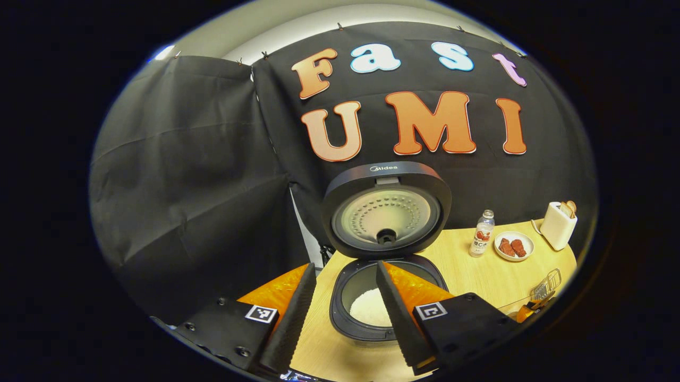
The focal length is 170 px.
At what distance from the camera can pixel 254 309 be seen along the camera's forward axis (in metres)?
0.060

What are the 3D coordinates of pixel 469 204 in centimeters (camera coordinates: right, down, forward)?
(58.5, 6.2, 60.2)

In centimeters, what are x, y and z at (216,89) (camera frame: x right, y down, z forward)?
(-66.8, -63.7, 57.2)

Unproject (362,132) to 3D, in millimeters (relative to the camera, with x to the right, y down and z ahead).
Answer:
(107, -314, 734)

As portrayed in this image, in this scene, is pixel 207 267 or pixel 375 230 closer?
pixel 375 230

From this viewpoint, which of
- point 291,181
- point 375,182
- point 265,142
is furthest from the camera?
point 291,181

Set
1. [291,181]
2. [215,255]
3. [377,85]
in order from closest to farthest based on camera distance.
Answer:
1. [215,255]
2. [377,85]
3. [291,181]

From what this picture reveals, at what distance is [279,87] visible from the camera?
33.30 inches

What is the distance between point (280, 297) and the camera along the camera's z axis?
0.084m

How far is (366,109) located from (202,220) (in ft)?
2.868

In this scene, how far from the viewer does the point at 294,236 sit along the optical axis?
3.603ft

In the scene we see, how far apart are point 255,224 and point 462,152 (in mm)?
1030

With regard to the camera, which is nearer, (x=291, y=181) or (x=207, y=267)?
(x=207, y=267)

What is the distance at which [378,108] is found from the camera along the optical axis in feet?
2.147

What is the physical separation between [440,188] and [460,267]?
439 mm

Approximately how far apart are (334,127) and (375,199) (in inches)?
25.32

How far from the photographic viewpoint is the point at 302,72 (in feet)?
2.401

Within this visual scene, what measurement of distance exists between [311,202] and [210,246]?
70.7cm

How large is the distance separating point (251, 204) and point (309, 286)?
765mm

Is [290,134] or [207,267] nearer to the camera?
[207,267]

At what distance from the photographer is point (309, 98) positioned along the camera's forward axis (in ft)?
2.579

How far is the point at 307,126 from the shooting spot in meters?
0.859

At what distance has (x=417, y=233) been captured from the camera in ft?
1.085
